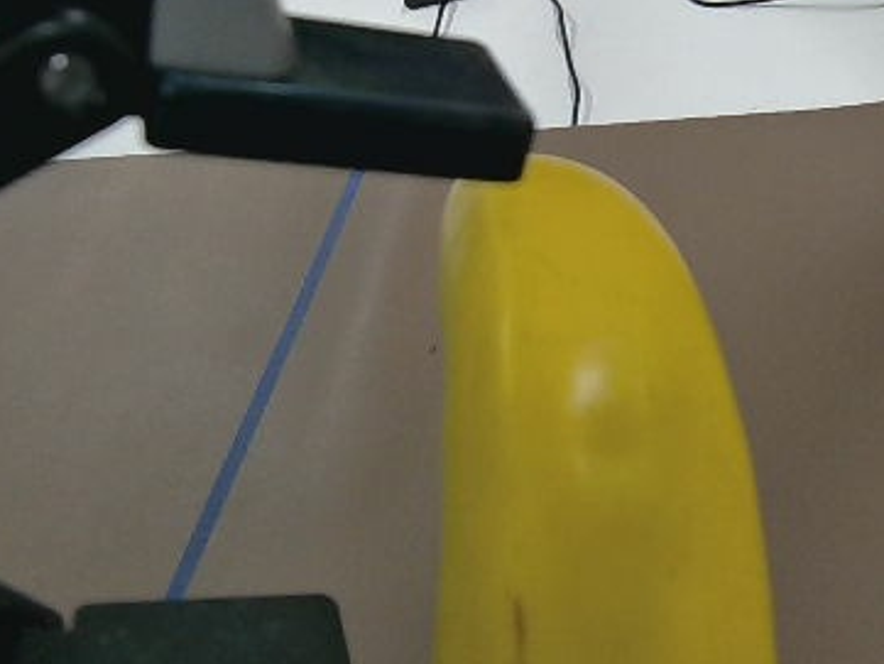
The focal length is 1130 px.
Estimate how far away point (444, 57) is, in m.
0.114
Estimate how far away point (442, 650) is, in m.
0.137
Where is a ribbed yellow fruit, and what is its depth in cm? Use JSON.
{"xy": [606, 643], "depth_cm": 12.3}
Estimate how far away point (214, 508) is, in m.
0.538
